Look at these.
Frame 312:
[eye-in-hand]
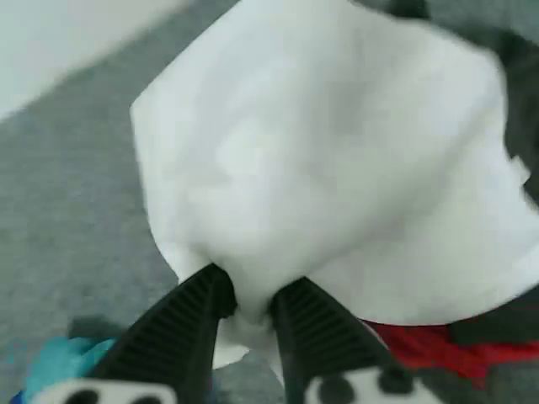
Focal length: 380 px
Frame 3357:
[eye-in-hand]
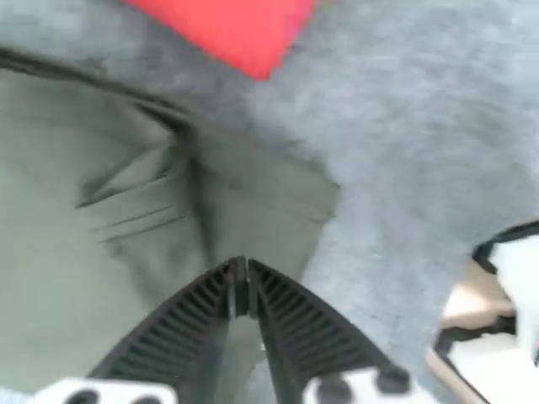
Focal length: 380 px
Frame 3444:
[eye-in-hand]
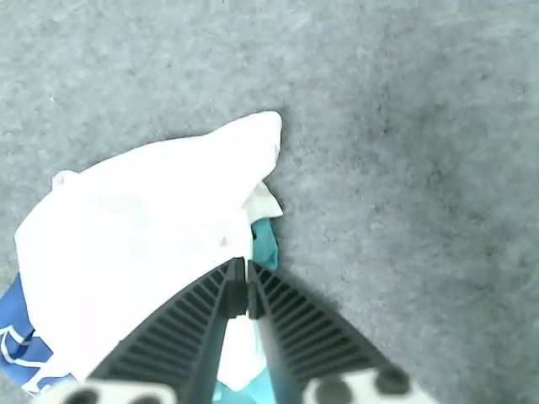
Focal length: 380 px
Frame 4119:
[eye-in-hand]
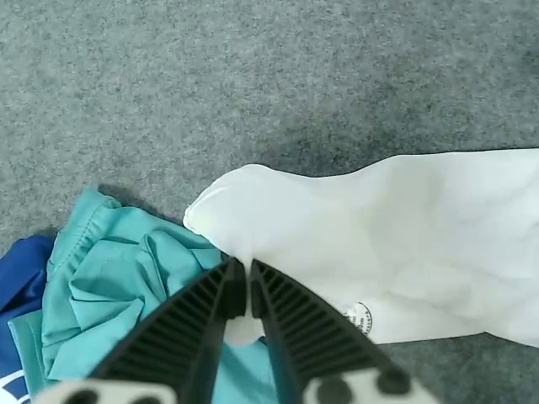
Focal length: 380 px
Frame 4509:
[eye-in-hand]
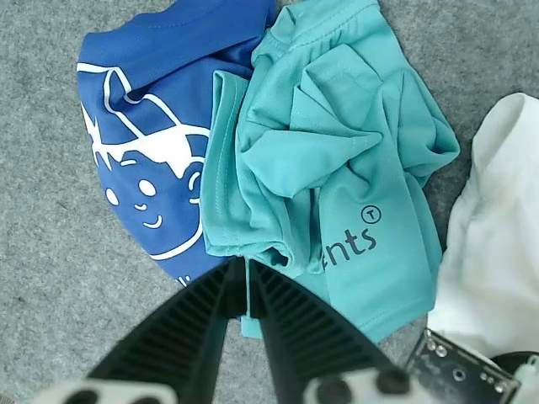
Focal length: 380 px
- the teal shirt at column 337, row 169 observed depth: 21.7 cm
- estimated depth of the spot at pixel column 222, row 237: 21.5 cm
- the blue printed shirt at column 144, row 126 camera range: 20.8 cm
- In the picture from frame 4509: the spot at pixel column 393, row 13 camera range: 25.2 cm
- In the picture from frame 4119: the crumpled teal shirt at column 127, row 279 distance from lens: 27.5 cm
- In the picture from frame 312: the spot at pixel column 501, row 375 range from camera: 25.4 cm
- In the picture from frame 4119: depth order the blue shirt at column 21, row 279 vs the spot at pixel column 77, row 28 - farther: the spot at pixel column 77, row 28
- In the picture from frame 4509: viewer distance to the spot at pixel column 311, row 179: 21.6 cm
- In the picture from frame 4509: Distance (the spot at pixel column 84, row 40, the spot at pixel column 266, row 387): 25.6 cm
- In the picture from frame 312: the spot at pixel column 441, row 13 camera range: 29.6 cm
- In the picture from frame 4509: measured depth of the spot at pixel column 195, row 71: 21.9 cm
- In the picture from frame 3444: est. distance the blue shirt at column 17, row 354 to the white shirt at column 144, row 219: 12.6 cm
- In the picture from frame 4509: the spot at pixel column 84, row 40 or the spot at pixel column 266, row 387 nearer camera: the spot at pixel column 84, row 40
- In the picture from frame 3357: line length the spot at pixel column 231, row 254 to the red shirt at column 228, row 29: 10.5 cm
